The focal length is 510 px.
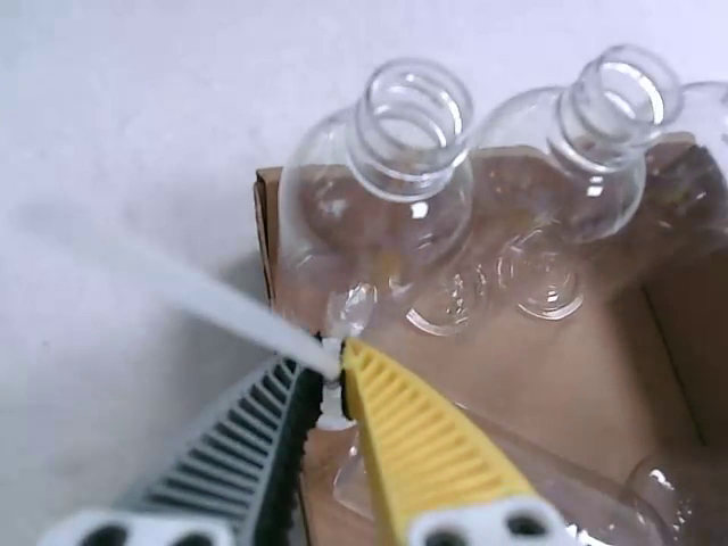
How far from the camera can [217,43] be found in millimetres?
242

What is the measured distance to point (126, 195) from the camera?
201mm

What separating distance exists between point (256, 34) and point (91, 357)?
0.167 meters

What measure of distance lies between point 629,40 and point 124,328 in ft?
1.003

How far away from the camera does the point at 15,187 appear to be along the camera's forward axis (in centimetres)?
19.4

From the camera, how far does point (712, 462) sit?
0.196 meters

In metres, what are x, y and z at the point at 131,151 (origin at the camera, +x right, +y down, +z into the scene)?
(-0.095, -0.049, 0.210)

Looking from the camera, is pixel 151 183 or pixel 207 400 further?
pixel 151 183

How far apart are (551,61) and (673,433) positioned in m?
0.193

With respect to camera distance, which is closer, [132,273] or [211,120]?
[132,273]

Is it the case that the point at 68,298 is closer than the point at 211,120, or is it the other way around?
the point at 68,298

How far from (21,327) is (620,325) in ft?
0.744

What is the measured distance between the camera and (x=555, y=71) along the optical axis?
0.275 meters

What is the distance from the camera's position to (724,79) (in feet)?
0.969

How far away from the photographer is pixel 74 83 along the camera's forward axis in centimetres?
21.8

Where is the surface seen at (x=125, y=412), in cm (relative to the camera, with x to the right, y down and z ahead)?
(-7.8, 4.6, 16.8)

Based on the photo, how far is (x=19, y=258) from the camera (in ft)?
0.601

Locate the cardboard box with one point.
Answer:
(263, 228)
